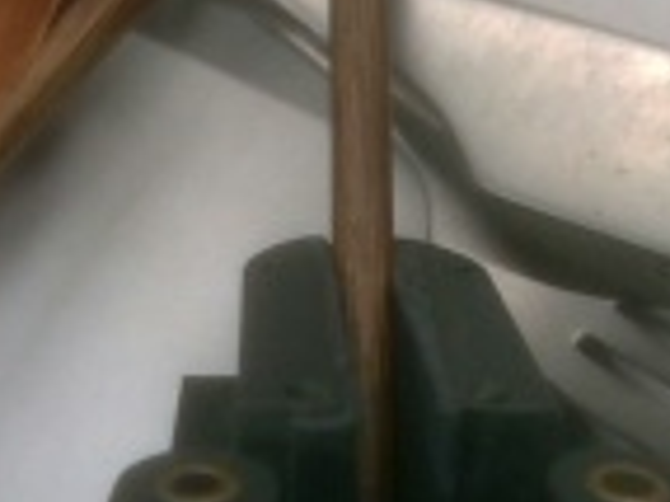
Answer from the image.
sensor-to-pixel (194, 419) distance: 0.079 meters.
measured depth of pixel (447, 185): 0.116 meters.
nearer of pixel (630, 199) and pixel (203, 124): Pixel (630, 199).
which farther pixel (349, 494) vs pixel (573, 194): Pixel (573, 194).
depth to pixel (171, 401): 0.120 meters.
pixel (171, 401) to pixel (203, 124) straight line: 0.036 meters.
